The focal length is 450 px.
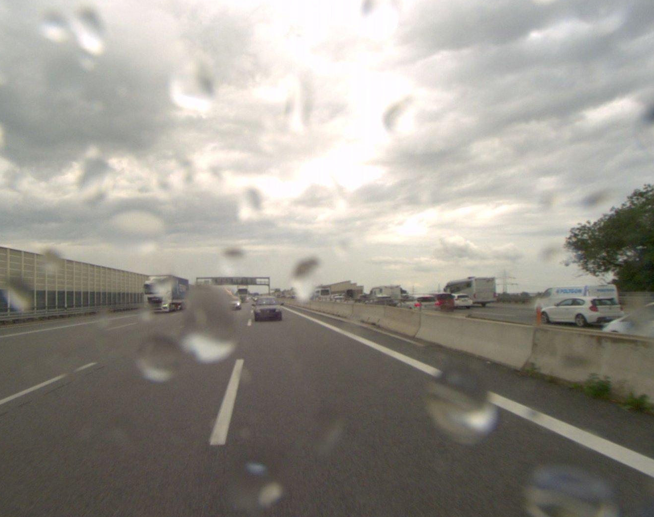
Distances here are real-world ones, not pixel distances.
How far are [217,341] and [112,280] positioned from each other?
44.0 metres

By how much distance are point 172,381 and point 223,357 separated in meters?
3.16

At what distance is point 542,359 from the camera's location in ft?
27.0

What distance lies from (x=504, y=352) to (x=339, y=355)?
3.70 meters

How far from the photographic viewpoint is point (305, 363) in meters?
10.2

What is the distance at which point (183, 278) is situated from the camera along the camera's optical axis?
53640 millimetres

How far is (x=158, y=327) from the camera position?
22.7 m

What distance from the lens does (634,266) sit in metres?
68.3

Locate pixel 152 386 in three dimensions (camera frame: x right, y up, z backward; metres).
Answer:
(-3.32, -2.37, -7.81)

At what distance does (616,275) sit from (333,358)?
68.3 meters

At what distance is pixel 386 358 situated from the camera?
10.8m

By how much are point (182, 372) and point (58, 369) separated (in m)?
3.35

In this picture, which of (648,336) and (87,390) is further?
(648,336)

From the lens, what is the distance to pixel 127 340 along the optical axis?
52.4 feet

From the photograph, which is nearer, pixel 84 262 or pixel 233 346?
pixel 233 346

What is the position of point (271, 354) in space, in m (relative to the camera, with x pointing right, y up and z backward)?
(-1.59, -2.57, -11.76)

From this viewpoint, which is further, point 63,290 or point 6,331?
point 63,290

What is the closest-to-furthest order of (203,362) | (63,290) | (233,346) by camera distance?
(203,362)
(233,346)
(63,290)

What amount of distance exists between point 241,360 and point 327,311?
2139 cm

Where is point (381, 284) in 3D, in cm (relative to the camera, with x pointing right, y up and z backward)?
(588, -324, -5586)

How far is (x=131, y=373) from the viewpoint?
9.18 metres

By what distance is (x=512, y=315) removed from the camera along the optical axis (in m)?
32.5

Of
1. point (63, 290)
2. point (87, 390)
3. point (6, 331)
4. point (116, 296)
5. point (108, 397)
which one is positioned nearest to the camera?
point (108, 397)
